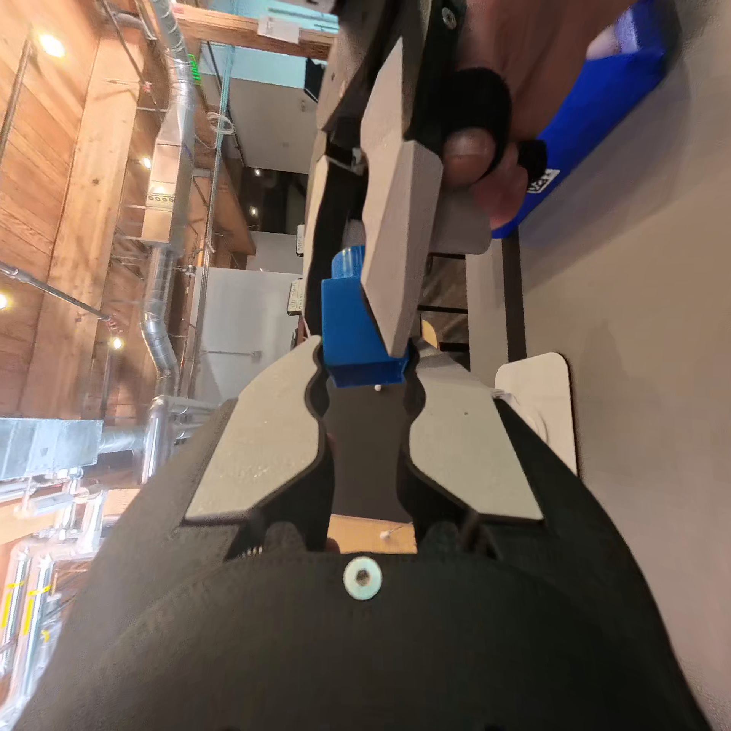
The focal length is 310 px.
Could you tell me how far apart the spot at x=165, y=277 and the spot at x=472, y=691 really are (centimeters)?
Roughly 380.9 centimeters

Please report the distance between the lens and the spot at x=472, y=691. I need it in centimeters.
Roughly 3.9 centimeters

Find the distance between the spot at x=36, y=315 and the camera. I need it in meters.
Roughly 2.576 meters

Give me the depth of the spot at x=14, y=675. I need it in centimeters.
Roughly 195.1 centimeters

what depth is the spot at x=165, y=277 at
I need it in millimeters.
Roughly 3114 millimeters

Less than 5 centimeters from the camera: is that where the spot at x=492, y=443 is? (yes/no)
No

